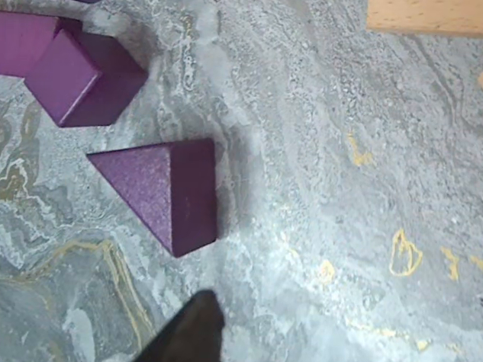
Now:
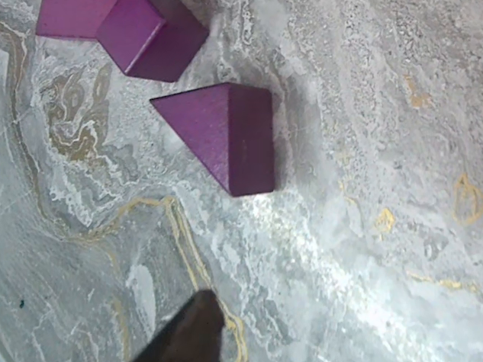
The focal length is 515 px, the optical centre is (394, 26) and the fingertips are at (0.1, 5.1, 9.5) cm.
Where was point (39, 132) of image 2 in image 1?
out of view
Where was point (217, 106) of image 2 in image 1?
[159, 165]
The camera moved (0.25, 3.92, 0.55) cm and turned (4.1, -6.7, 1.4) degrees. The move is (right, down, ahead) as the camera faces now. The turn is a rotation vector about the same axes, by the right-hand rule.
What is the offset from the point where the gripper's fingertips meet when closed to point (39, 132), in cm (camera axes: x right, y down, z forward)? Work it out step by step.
In image 1: out of view, so can't triangulate
Depth ≈ 27.5 cm
Right of the camera ≈ -19.0 cm
Down from the camera ≈ 5.3 cm
From the fingertips = (right, down, depth) - fingertips = (-19.0, 5.3, 27.5) - (0.1, 5.1, 9.5) = (-19.1, 0.2, 18.0) cm
Between the fingers? no
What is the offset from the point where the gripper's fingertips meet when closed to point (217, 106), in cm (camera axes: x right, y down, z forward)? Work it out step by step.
In image 1: (159, 165)
Lens distortion: small
Without the rotation = (159, 165) rotated by (-4.1, 6.7, -1.4) degrees = (228, 203)
Disparity in y = 203 - 106 = 97 px
Pixels from centre = 203 - 26 = 177 px
Depth = (focal length * move down - pixels from centre * move ahead) / disparity = (515 * 3.92 - 177 * 0.55) / 97 = (2018.8 - 97.35) / 97 = 1921.45 / 97 = 19.8 cm
Right of the camera ≈ -6.8 cm
Down from the camera ≈ 2.9 cm
From the fingertips = (right, down, depth) - fingertips = (-6.8, 2.9, 19.8) - (0.1, 5.1, 9.5) = (-6.9, -2.2, 10.3) cm
Between the fingers? no
